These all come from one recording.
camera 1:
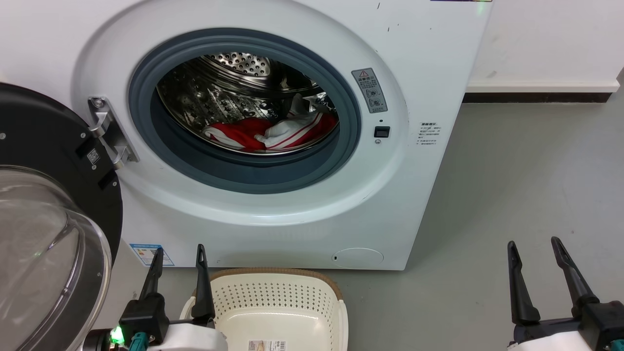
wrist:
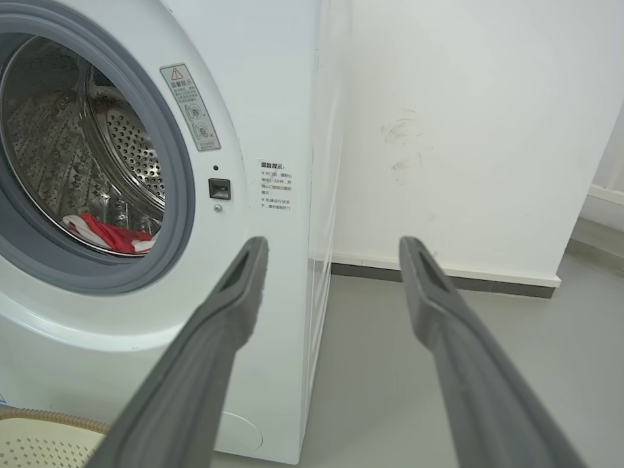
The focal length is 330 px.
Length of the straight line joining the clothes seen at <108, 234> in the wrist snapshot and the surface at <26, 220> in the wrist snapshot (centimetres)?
Just about 10.9 cm.
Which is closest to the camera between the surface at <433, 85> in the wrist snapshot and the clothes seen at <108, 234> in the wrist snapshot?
The clothes seen at <108, 234> in the wrist snapshot is closer to the camera.
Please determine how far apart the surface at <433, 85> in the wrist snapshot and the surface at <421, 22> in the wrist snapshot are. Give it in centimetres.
Looks like 14.1 cm.
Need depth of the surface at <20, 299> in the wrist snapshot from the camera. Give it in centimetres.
48.4 cm, roughly.
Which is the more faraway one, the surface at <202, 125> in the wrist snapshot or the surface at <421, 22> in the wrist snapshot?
The more distant is the surface at <421, 22> in the wrist snapshot.
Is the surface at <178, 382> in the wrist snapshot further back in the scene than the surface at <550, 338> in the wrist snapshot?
no
